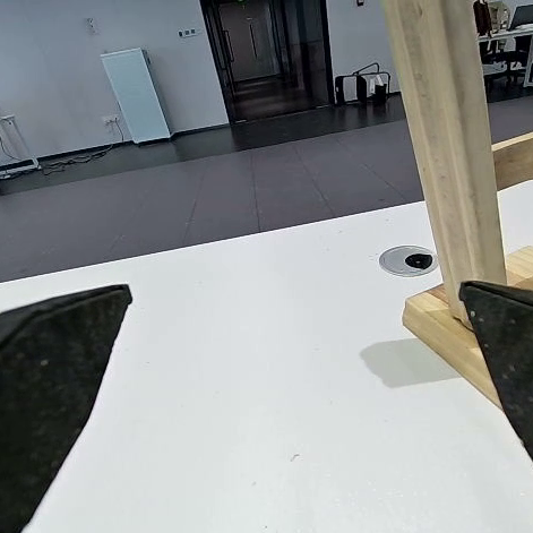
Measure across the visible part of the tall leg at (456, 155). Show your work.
Actual size ~ 3.9 cm
Endpoints: (417, 162), (490, 150)
Size in pixels = sqrt((490 - 417)**2 + (162 - 150)**2) = 74 px
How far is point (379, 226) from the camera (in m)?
0.461
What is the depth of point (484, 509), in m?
0.171
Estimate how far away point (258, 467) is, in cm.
20.6
